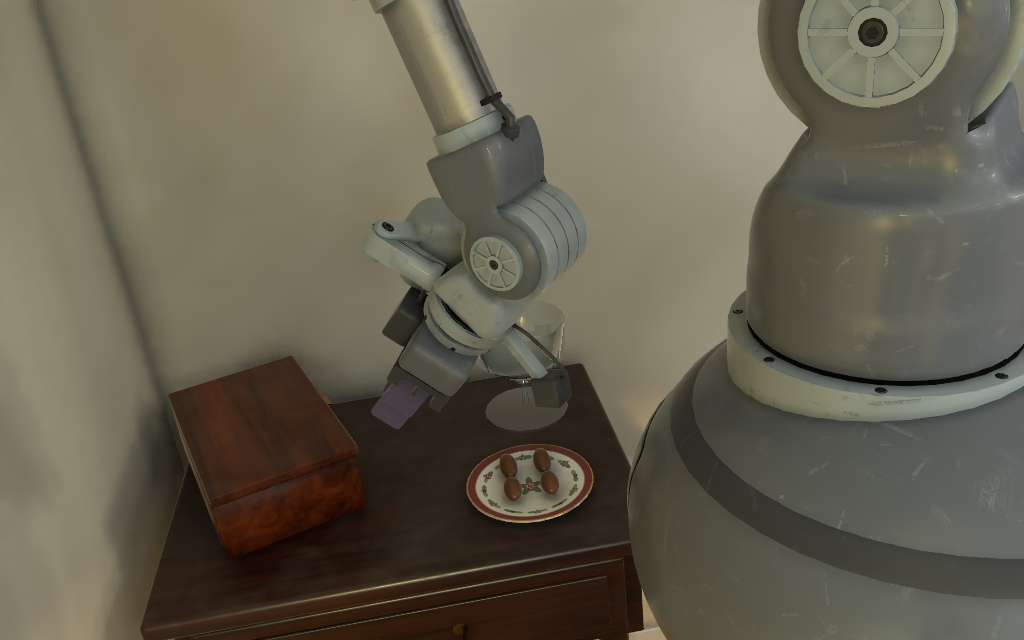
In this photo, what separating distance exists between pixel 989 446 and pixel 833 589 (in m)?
0.098

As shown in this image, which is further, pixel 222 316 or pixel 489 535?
pixel 222 316

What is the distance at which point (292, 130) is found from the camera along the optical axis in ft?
3.695

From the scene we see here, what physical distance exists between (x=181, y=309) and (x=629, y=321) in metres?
0.607

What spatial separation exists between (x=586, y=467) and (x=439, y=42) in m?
0.598

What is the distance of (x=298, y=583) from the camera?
0.949 meters

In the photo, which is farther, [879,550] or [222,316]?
[222,316]

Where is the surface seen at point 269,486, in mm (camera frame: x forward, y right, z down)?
(986, -259, 178)

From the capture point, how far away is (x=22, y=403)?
83.4 cm

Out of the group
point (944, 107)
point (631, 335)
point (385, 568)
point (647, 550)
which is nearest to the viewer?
point (944, 107)

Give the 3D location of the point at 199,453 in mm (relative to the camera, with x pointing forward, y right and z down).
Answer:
(1033, -350, 149)

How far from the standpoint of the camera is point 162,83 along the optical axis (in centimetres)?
108.1

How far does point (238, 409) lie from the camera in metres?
1.112

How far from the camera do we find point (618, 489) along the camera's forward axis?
40.72 inches

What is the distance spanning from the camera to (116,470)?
41.00 inches

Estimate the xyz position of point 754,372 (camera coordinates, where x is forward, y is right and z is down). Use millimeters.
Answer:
(490, 129, 28)

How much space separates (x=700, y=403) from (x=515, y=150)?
8.05 inches

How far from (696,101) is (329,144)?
0.470 metres

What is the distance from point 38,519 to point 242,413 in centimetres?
30.0

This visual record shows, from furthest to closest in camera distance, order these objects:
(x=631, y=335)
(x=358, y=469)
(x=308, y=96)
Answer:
(x=631, y=335), (x=308, y=96), (x=358, y=469)

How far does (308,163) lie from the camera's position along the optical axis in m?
1.146

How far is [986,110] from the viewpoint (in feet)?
1.378

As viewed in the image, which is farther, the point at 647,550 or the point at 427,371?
the point at 427,371
